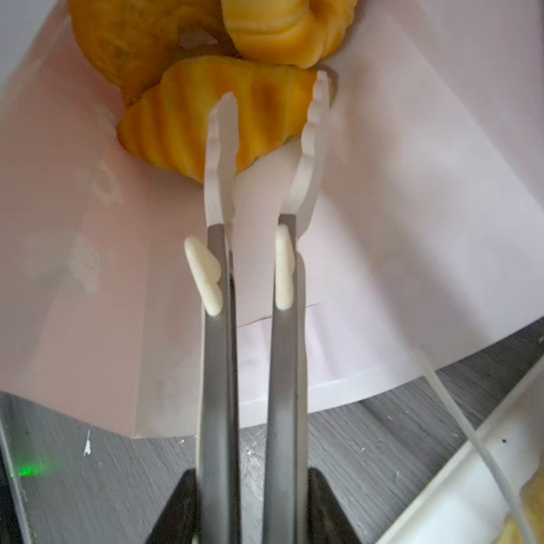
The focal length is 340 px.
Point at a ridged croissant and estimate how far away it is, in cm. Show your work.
Location: (285, 25)
Opposite edges: (226, 27), (348, 27)
Size in pixels = 348 - 226 = 122 px
Real size: about 6.4 cm
Depth = focal length * real size / size in pixels = 340 * 6.4 / 122 = 17.8 cm
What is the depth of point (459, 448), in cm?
16.0
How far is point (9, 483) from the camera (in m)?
0.351
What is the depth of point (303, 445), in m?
0.083
